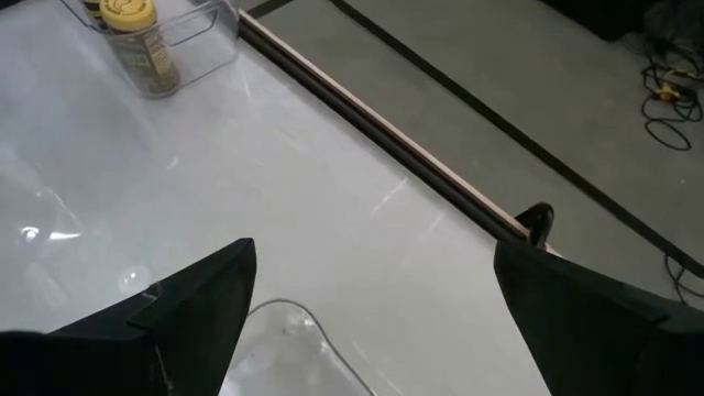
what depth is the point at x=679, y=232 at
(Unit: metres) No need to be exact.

The estimated depth of the point at x=679, y=232 from the camera is 1.5 meters.

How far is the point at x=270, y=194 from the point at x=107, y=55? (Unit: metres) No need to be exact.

The point at x=107, y=55 lies at a distance from the point at x=270, y=194 of about 0.3 meters.

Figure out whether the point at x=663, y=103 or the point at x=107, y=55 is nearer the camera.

Between the point at x=107, y=55 and the point at x=663, y=103, the lens is nearest to the point at x=107, y=55.

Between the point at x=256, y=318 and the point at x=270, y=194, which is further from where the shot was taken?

Looking at the point at x=270, y=194 and the point at x=256, y=318, the one further back is the point at x=270, y=194.

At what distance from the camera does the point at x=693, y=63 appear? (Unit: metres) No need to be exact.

The z-distance from the camera to the point at x=693, y=63 is 2.0 meters.

